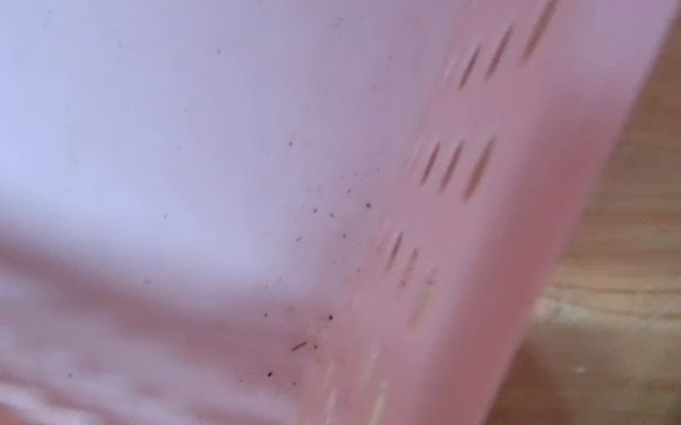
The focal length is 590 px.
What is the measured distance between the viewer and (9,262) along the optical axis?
13.6 centimetres

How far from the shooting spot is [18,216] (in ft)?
0.445

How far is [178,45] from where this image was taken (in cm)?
13.3

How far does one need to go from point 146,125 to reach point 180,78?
13 mm

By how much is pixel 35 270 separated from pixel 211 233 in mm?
46

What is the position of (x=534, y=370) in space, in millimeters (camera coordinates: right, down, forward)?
(49, 39, 158)

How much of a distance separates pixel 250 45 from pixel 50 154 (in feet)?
0.176

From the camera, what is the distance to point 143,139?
13.4cm

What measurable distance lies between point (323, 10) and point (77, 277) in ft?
0.269

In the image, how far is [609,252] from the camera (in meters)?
0.156

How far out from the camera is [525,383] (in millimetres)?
158

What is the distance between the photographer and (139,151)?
5.29 inches

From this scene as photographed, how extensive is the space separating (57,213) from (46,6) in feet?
0.146

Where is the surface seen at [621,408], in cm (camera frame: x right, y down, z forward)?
(7.1, 4.8, 16.0)

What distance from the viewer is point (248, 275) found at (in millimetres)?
137

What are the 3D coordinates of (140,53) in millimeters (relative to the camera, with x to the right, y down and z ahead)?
(-46, -34, 133)

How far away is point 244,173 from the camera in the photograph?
0.443ft
